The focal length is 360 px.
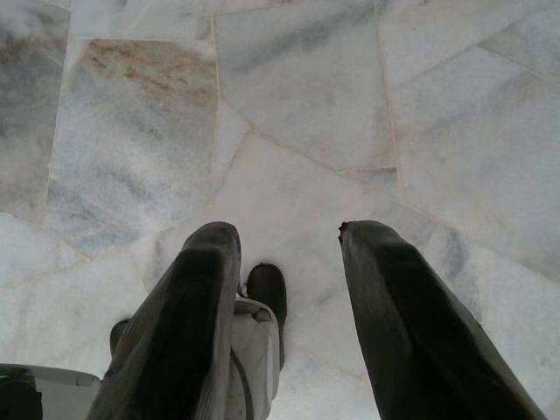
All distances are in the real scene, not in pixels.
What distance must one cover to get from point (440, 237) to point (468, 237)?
1.95 inches

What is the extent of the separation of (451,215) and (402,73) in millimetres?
278

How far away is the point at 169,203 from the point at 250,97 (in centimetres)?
25.0

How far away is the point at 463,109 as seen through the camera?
25.53 inches

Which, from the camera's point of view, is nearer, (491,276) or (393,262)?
(393,262)

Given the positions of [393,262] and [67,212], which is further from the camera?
[67,212]

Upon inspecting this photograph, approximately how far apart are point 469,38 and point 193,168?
22.56 inches

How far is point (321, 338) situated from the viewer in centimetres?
62.7

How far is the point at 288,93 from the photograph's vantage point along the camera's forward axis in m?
0.663

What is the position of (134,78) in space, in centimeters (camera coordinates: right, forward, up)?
(-27.9, 67.9, 24.7)

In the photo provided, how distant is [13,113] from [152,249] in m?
0.387

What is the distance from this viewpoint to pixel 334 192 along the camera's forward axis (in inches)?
25.39

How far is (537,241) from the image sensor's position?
62.3 cm

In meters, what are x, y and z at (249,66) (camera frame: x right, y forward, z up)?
(-0.055, 0.669, 0.265)

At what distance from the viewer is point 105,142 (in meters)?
0.673

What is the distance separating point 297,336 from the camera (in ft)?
2.068

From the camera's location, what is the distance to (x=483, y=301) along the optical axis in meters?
0.620

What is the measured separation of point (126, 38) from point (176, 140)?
22.9 centimetres

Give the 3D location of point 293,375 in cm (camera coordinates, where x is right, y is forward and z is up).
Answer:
(2.6, 62.6, -30.1)

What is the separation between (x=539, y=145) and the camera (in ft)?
2.091
